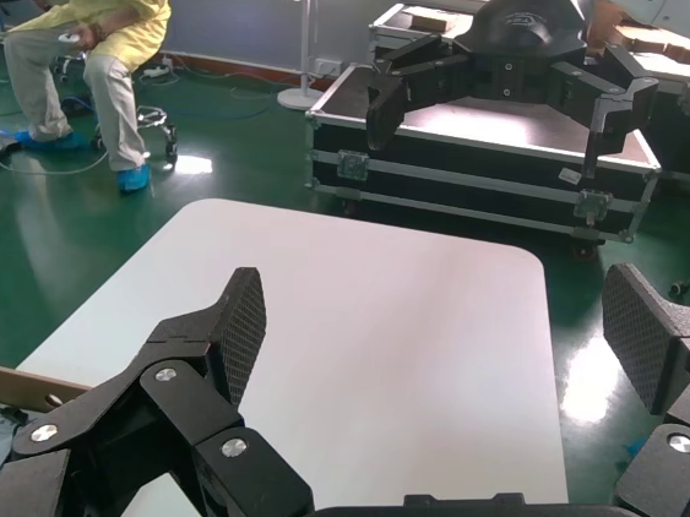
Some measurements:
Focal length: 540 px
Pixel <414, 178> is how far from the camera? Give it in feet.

6.9 ft

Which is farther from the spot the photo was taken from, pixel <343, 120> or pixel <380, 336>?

Pixel <343, 120>

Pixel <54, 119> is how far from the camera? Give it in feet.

8.7 ft

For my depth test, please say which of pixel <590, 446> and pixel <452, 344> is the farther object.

Pixel <590, 446>

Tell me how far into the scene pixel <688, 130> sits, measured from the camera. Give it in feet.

8.2 ft

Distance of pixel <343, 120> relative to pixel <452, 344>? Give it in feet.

4.9 ft

